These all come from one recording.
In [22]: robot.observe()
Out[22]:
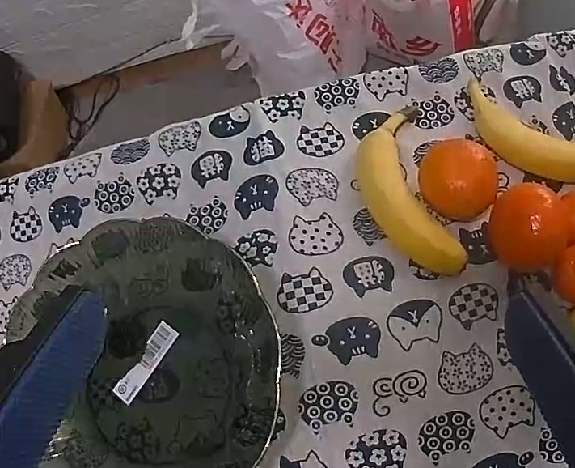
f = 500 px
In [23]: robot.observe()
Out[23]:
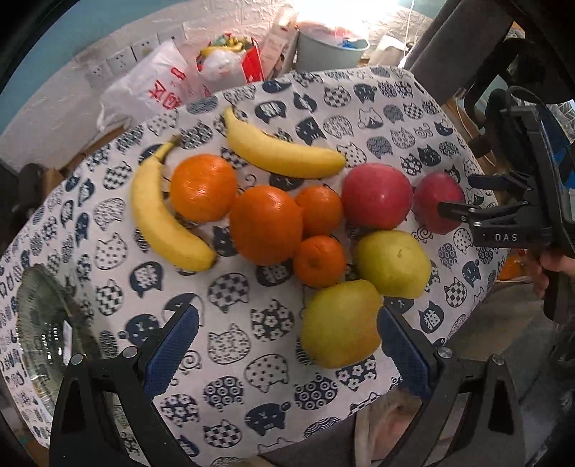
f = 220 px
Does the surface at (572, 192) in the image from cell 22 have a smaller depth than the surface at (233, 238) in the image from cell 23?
Nope
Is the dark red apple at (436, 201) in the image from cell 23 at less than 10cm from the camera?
Nope
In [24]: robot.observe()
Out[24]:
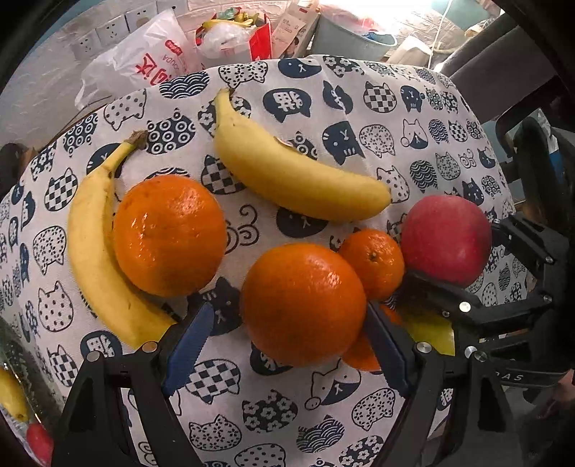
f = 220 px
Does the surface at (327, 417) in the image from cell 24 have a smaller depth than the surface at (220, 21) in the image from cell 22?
Yep
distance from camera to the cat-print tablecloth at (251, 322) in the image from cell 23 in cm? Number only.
19.8
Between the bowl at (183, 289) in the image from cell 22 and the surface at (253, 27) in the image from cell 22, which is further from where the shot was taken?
surface at (253, 27) in the image from cell 22
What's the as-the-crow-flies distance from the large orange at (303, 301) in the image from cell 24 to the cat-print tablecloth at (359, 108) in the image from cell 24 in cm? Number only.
18.0
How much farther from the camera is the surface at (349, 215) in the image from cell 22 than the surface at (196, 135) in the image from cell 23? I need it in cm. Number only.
17.6
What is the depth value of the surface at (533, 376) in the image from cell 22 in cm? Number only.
10.1
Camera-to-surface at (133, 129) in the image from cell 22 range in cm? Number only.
97.2
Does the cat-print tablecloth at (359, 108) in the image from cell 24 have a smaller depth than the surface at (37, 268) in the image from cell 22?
Yep
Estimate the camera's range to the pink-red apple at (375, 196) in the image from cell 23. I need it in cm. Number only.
18.1
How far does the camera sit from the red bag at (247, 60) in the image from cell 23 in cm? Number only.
43.0
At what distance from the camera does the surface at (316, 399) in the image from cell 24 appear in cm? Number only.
13.6
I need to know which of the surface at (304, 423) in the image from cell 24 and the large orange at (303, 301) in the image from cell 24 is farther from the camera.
surface at (304, 423) in the image from cell 24
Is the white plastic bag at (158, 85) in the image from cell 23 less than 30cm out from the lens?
Nope
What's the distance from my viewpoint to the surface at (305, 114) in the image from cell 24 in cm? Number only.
15.6
